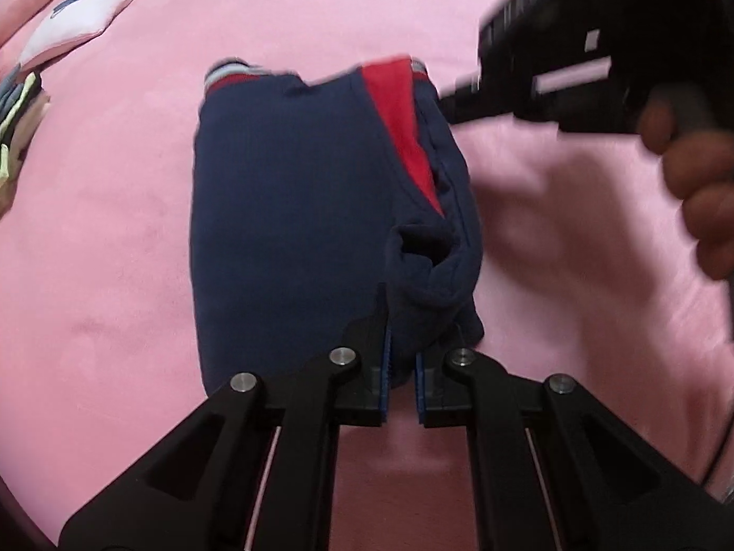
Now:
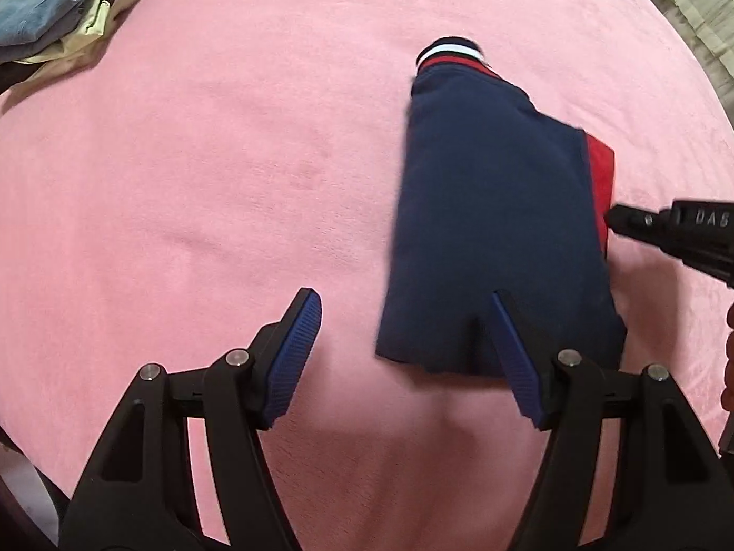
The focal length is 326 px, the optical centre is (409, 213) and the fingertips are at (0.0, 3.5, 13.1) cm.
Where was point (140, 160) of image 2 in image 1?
[47, 273]
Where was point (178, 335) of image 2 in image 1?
[100, 411]
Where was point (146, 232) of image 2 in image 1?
[61, 332]
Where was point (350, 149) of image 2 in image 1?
[181, 200]
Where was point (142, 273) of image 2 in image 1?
[66, 369]
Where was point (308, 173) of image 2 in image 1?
[151, 235]
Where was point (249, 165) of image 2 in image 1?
[112, 246]
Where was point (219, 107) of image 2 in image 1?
[89, 206]
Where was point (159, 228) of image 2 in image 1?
[67, 325]
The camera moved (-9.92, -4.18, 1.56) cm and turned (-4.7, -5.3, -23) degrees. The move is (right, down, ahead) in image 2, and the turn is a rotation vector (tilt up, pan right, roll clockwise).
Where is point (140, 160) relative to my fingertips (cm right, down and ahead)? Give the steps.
In image 1: (47, 273)
Lens distortion: too large to triangulate
Depth by eye: about 20.8 cm
Right of the camera: about -23.3 cm
Down from the camera: about -4.6 cm
Offset = (right, down, depth) - fingertips = (-23.3, -4.6, 20.8) - (0.0, 3.5, 13.1) = (-23.3, -8.1, 7.7) cm
Between the fingers? no
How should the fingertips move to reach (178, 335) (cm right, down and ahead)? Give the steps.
In image 1: (100, 411)
Lens distortion: large, but it has little effect on this depth
Without the rotation = (100, 411) rotated by (4.7, 5.3, 23) degrees = (119, 249)
Parallax in y = 249 - 335 = -86 px
Pixels from centre = 249 - 213 = 36 px
Depth = (focal length * move down - pixels from centre * move ahead) / parallax = (326 * (-4.18) - 36 * 1.56) / (-86) = (-1362.68 - 56.16) / (-86) = -1418.84 / (-86) = 16.5 cm
Right of the camera: about -15.3 cm
Down from the camera: about 8.1 cm
Offset = (right, down, depth) - fingertips = (-15.3, 8.1, 16.5) - (0.0, 3.5, 13.1) = (-15.3, 4.6, 3.4) cm
Between the fingers? no
